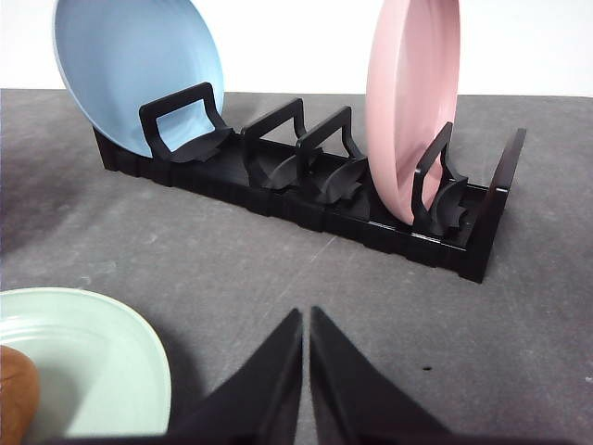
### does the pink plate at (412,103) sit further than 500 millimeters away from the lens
no

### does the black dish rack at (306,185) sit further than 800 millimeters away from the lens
no

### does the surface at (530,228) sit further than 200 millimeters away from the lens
yes

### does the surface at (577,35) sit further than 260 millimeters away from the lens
yes

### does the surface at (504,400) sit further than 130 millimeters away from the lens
yes

